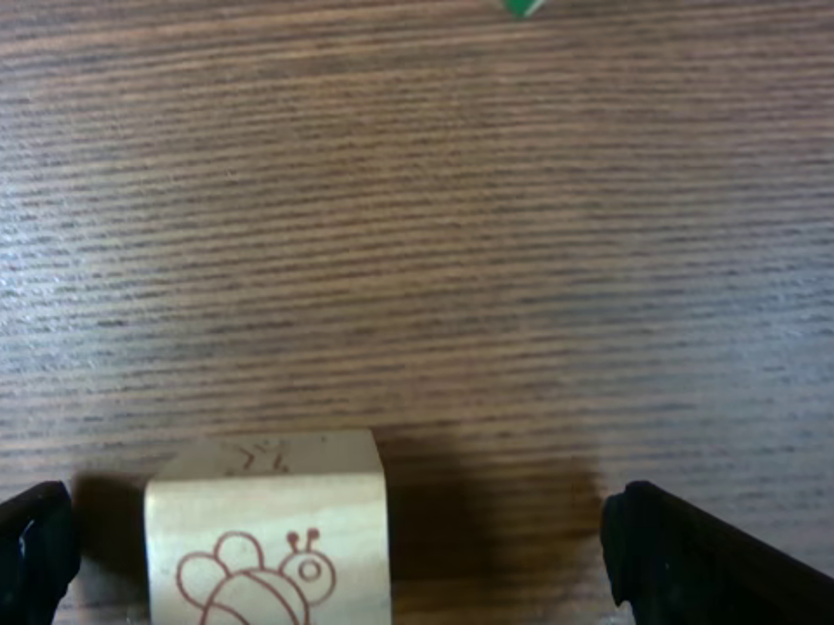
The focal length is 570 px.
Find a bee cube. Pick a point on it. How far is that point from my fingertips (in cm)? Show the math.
Where the fingertips would meet: pixel (344, 513), depth: about 9.5 cm
Bee cube: pixel (266, 509), depth: about 7.0 cm
Ahead = object depth - fingertip depth = 7.0 - 9.5 = -2.5 cm
Right of the fingertips: about -0.9 cm
Down from the fingertips: about -0.9 cm
Distance = sqrt(ahead^2 + right^2 + down^2) = sqrt((-2.5)^2 + (-0.9)^2 + (-0.9)^2) = 2.8 cm
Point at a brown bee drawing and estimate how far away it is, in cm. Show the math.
Pixel: (247, 592)
Opposite edges: (178, 581), (334, 575)
Size in pixels = sqrt((334 - 178)^2 + (581 - 575)^2) = 156 px
True size: about 2.0 cm
Distance = focal length * true size / size in pixels = 570 * 2.0 / 156 = 7.3 cm
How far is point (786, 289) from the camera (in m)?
0.10
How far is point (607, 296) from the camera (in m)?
0.10
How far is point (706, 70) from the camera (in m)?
0.10
